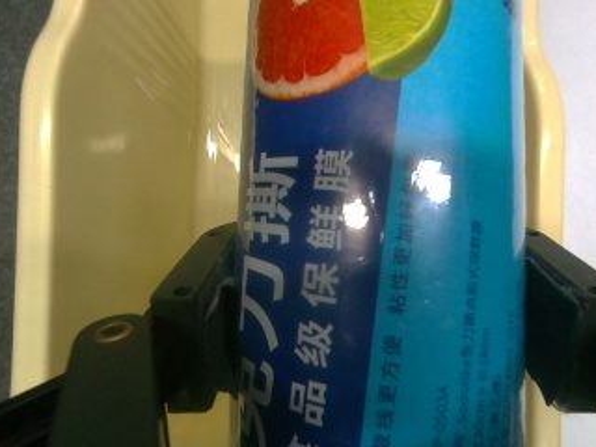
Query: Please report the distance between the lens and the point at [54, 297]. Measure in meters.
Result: about 0.134 m
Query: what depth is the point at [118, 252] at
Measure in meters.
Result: about 0.178 m
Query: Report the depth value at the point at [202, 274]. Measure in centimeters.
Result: about 7.7 cm
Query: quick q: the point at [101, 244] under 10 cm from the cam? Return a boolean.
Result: false
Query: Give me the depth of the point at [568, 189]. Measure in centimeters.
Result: about 28.7 cm
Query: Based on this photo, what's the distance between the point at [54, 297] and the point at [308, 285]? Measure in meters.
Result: about 0.105 m
